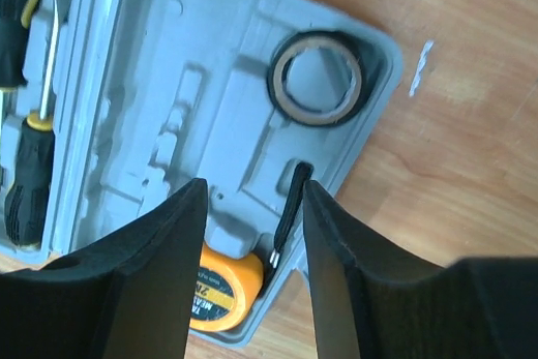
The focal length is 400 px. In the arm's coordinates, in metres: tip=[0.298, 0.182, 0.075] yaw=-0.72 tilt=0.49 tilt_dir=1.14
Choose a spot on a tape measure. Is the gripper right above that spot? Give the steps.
Tape measure: pixel (229, 283)
Going straight down, the gripper lands at: (272, 139)
Gap right in the picture ≈ -0.022 m
Gap up in the picture ≈ -0.081 m
Picture right, in the arm's axes = (cos(yaw), sin(yaw)) = (cos(-0.72), sin(-0.72)) = (0.752, -0.659)
Picture up, in the arm's axes = (-sin(yaw), cos(yaw)) = (0.659, 0.752)
Move = gap right × picture right + gap up × picture up = -0.022 × (0.752, -0.659) + (-0.081) × (0.659, 0.752) = (-0.070, -0.046) m
Target = tip + move = (0.298, 0.182) + (-0.070, -0.046) = (0.228, 0.136) m
Length of the move = √((-0.070)² + (-0.046)²) = 0.084 m
Lined up (within 0.02 m)? 0.084 ≥ 0.02, so no
